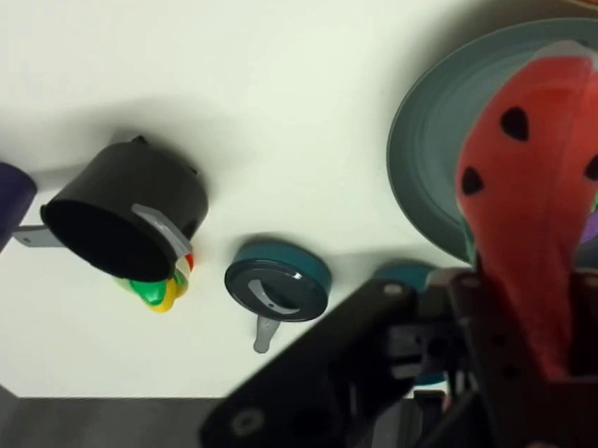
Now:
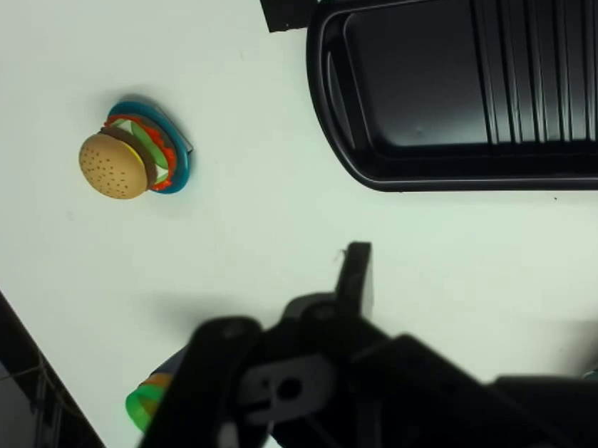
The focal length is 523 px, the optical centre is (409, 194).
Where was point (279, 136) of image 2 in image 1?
out of view
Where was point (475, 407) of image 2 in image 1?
on the gripper
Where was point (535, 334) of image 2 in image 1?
[351, 79]
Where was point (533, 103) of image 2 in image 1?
out of view
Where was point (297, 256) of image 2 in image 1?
[47, 31]
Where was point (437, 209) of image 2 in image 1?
out of view
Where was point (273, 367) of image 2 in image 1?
on the gripper
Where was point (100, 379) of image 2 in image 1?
out of view
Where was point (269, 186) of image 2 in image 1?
out of view
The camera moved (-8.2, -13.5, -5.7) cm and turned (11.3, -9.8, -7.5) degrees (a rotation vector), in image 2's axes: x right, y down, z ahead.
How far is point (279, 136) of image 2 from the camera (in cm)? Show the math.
Same point in image 1: out of view, so can't triangulate
Depth ≈ 46.4 cm
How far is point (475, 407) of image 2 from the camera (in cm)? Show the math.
Same point in image 1: it moves with the camera, so can't triangulate
Depth ≈ 8.0 cm
